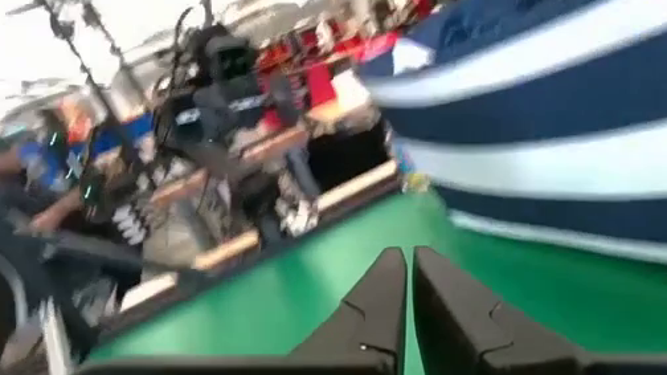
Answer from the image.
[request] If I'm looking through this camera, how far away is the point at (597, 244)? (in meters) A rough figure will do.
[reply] Close to 0.42m.
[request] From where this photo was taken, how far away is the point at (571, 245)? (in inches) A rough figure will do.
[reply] About 18in from the camera.
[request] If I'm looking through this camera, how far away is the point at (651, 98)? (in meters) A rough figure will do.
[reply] The depth is 0.28m.
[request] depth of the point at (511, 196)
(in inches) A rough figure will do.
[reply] That's 19in.
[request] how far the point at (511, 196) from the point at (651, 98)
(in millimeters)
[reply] The distance is about 205mm.
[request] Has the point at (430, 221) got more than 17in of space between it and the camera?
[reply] yes
